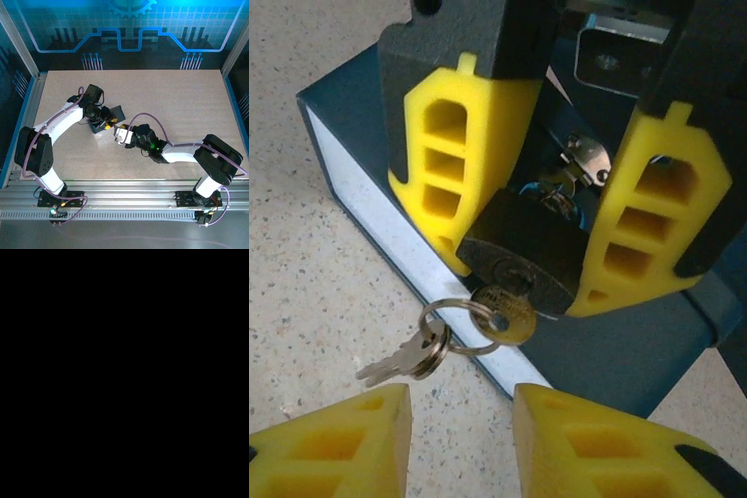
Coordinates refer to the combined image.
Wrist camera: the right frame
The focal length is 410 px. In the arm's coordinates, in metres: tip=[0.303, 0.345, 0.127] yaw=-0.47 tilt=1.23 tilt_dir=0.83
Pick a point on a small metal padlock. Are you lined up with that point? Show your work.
Small metal padlock: at (522, 244)
Spot straight below the gripper: (292, 481)
Error right in the picture ≈ -0.001 m
Error up in the picture ≈ 0.030 m
Picture right, in the arm's axes = (cos(yaw), sin(yaw)) = (cos(-0.47), sin(-0.47)) = (0.892, -0.453)
Picture up, in the arm's axes = (-sin(yaw), cos(yaw)) = (0.453, 0.892)
Move = error right × picture right + error up × picture up = -0.001 × (0.892, -0.453) + 0.030 × (0.453, 0.892) = (0.013, 0.027) m
Goal = tip + move = (0.303, 0.345) + (0.013, 0.027) = (0.316, 0.372) m
Length of the move = √(0.013² + 0.027²) = 0.030 m
Lined up (within 0.02 m)? 0.030 ≥ 0.02, so no
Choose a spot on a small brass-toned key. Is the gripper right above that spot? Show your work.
Small brass-toned key: at (506, 314)
Spot straight below the gripper: (292, 481)
Error right in the picture ≈ 0.010 m
Error up in the picture ≈ 0.023 m
Picture right, in the arm's axes = (cos(yaw), sin(yaw)) = (cos(-0.47), sin(-0.47)) = (0.892, -0.453)
Picture up, in the arm's axes = (-sin(yaw), cos(yaw)) = (0.453, 0.892)
Move = error right × picture right + error up × picture up = 0.010 × (0.892, -0.453) + 0.023 × (0.453, 0.892) = (0.019, 0.016) m
Goal = tip + move = (0.303, 0.345) + (0.019, 0.016) = (0.322, 0.361) m
Length of the move = √(0.019² + 0.016²) = 0.025 m
Lined up (within 0.02 m)? 0.025 ≥ 0.02, so no
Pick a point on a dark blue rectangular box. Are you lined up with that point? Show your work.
Dark blue rectangular box: at (641, 363)
Spot straight below the gripper: (292, 481)
Error right in the picture ≈ 0.082 m
Error up in the picture ≈ 0.030 m
Picture right, in the arm's axes = (cos(yaw), sin(yaw)) = (cos(-0.47), sin(-0.47)) = (0.892, -0.453)
Picture up, in the arm's axes = (-sin(yaw), cos(yaw)) = (0.453, 0.892)
Move = error right × picture right + error up × picture up = 0.082 × (0.892, -0.453) + 0.030 × (0.453, 0.892) = (0.087, -0.010) m
Goal = tip + move = (0.303, 0.345) + (0.087, -0.010) = (0.390, 0.335) m
Length of the move = √(0.087² + (-0.010)²) = 0.088 m
Lined up (within 0.02 m)? 0.088 ≥ 0.02, so no
